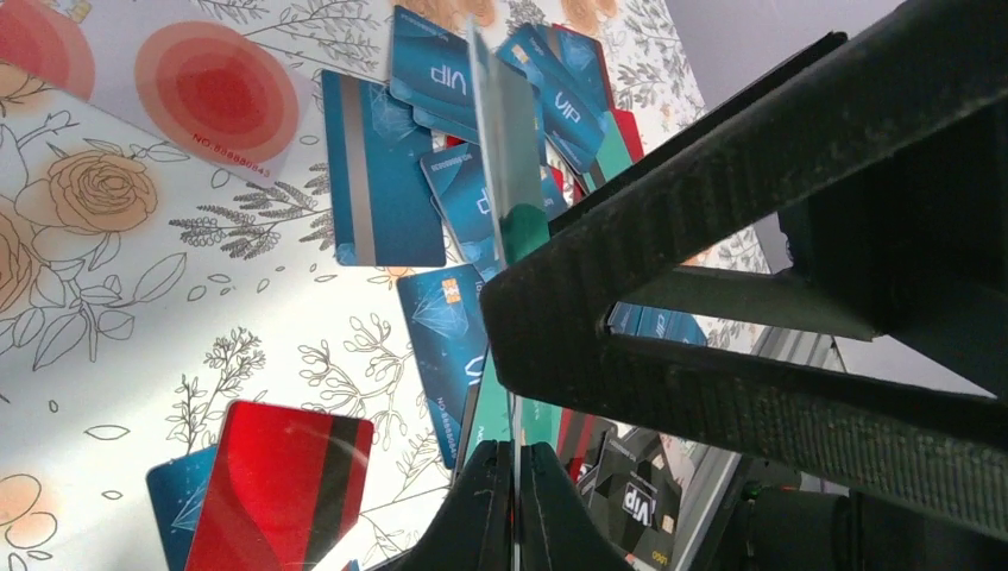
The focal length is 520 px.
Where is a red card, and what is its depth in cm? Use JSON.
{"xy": [284, 490], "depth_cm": 17.6}
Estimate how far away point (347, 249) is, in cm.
20.9
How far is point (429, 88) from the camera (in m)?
0.25
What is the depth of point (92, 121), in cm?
15.9
